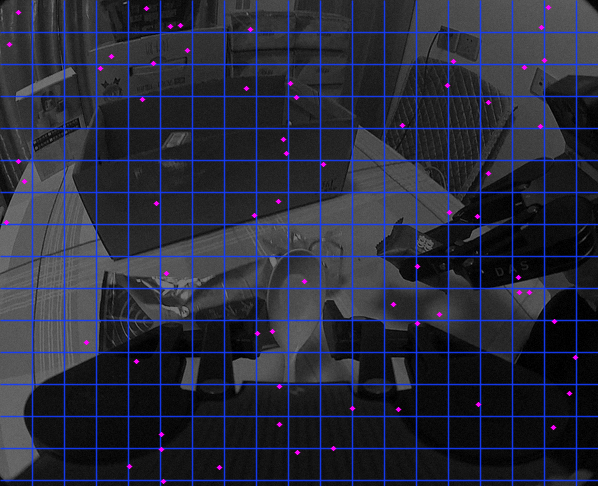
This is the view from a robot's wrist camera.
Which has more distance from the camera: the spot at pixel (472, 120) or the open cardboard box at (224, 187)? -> the spot at pixel (472, 120)
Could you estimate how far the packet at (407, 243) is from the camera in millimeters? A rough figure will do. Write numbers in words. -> one hundred ninety-two millimetres
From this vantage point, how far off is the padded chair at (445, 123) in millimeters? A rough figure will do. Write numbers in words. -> eight hundred twenty-one millimetres
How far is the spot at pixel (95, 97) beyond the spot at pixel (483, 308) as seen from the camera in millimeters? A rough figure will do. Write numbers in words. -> eighty-three millimetres
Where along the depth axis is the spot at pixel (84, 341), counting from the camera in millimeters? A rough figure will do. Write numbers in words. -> two hundred twenty-one millimetres
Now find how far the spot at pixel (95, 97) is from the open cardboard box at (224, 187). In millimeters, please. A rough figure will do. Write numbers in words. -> three hundred ninety millimetres
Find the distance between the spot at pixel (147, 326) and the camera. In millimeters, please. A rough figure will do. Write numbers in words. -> two hundred thirteen millimetres
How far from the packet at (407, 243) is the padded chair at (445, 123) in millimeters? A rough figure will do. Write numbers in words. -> eight hundred seventy millimetres
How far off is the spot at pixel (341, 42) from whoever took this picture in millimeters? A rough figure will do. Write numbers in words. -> five hundred twenty-five millimetres
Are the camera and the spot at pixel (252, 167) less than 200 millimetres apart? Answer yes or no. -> no
